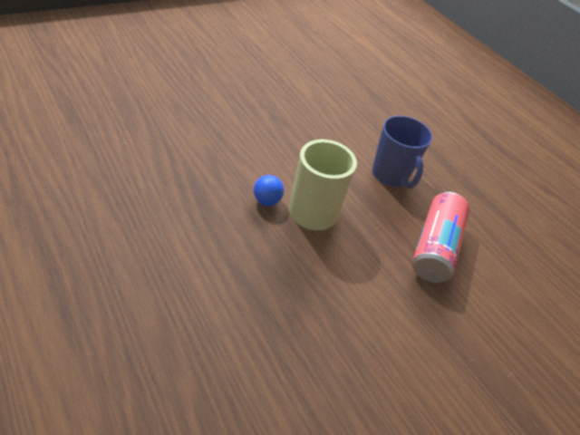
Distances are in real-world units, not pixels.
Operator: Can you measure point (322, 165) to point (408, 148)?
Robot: 0.13 meters
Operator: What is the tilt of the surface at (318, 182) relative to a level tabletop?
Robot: 90°
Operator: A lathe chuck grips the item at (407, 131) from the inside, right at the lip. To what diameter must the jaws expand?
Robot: 0.07 meters
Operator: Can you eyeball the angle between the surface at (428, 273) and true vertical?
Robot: 0°
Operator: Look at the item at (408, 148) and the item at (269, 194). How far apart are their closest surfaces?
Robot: 0.16 meters
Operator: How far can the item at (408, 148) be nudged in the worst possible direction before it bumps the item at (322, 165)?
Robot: 0.09 meters
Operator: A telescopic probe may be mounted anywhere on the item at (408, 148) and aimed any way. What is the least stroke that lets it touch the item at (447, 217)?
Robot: 0.03 meters
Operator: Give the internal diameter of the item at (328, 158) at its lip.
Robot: 0.06 meters
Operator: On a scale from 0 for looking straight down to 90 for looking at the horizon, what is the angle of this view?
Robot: 43°
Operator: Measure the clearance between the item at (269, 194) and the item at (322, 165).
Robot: 0.01 meters
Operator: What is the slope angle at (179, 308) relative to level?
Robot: 0°
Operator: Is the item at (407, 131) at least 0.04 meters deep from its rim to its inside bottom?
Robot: yep
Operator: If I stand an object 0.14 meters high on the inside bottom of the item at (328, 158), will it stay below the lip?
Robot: nope
